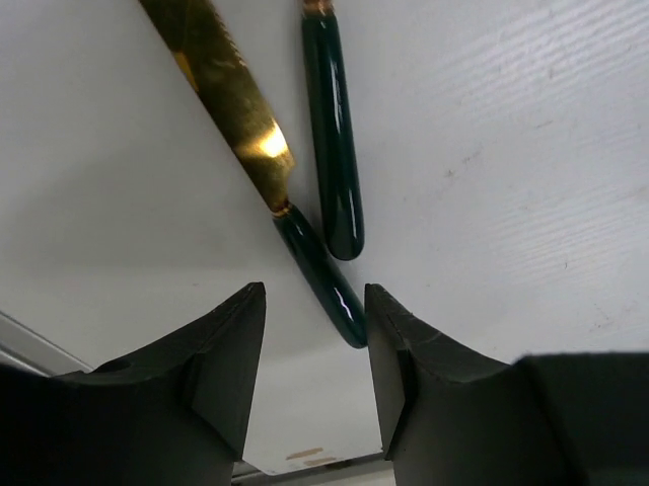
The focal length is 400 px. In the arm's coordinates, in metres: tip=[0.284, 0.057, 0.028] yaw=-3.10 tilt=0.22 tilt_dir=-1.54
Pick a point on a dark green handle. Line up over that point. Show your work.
Dark green handle: at (318, 271)
Going straight down, the gripper lands at: (312, 278)
Gap right in the picture ≈ 0.002 m
Gap up in the picture ≈ 0.004 m
Picture right, in the arm's axes = (cos(yaw), sin(yaw)) = (cos(-3.10), sin(-3.10)) = (-0.999, -0.042)
Picture up, in the arm's axes = (-sin(yaw), cos(yaw)) = (0.042, -0.999)
Move = gap right × picture right + gap up × picture up = 0.002 × (-0.999, -0.042) + 0.004 × (0.042, -0.999) = (-0.002, -0.004) m
New position = tip + move = (0.284, 0.057) + (-0.002, -0.004) = (0.282, 0.053) m
Length of the move = √((-0.002)² + (-0.004)²) = 0.004 m
Already lined up (within 0.02 m)? 0.004 < 0.02, so yes
